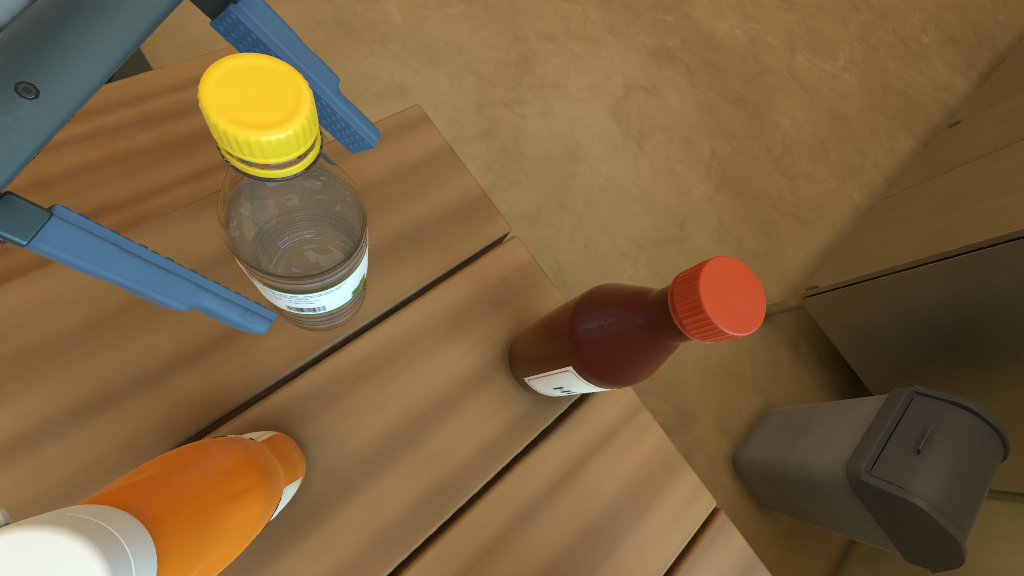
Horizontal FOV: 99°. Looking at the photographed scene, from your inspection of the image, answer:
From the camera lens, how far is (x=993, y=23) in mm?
2675

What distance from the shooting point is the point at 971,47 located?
2493 mm

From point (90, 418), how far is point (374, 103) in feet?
3.755

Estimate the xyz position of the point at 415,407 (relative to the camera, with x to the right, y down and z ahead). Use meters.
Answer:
(-0.072, 0.089, 0.328)

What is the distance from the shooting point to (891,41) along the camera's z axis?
7.322ft

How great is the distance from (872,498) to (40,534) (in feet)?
3.997

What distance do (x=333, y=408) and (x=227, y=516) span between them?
6.17 inches

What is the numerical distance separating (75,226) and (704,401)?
140.9 centimetres

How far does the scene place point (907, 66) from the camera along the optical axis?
7.259 ft

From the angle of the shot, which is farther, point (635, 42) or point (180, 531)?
point (635, 42)

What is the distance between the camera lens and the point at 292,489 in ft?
0.810

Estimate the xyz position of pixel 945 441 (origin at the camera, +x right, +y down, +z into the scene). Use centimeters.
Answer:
(89.4, 31.7, 91.0)

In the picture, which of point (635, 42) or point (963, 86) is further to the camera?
point (963, 86)

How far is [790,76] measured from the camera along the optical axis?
1.882 m

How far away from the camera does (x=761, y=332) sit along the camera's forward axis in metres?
1.444

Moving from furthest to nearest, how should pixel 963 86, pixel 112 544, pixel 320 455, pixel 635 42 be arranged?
pixel 963 86
pixel 635 42
pixel 320 455
pixel 112 544

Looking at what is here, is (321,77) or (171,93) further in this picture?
(171,93)

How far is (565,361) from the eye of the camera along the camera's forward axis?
0.262 m

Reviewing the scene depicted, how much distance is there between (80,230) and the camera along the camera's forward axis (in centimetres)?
13.6

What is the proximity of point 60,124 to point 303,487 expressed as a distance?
24.6 centimetres

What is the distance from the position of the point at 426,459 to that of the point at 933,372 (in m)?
1.408

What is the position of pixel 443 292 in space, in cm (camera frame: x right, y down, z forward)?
(-5.6, 0.4, 35.9)

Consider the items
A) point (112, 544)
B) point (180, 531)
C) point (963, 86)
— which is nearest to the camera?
point (112, 544)
